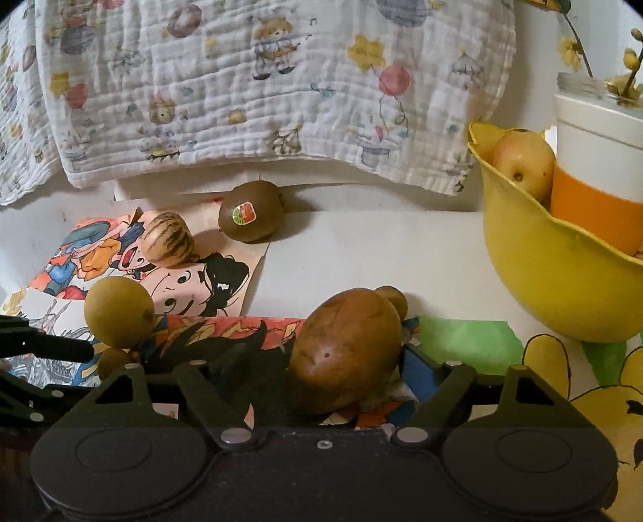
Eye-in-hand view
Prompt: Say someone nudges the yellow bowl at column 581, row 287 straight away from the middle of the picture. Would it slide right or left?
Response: right

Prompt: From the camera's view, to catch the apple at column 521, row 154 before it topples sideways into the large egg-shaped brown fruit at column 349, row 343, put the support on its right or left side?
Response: left

